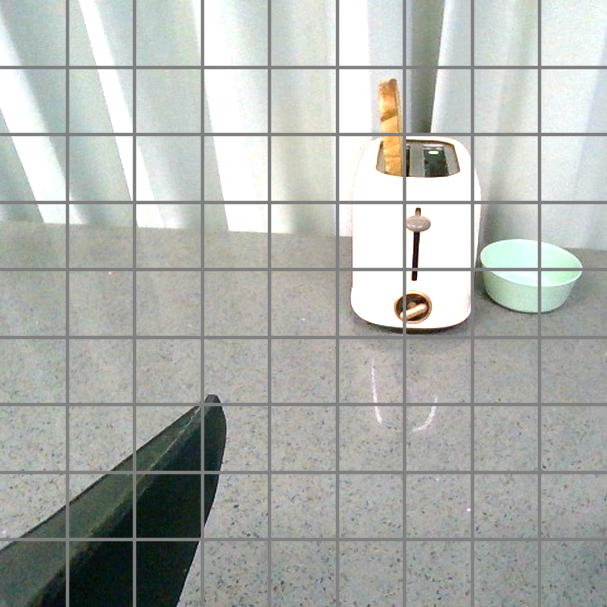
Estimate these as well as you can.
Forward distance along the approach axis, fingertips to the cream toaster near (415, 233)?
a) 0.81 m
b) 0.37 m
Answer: b)
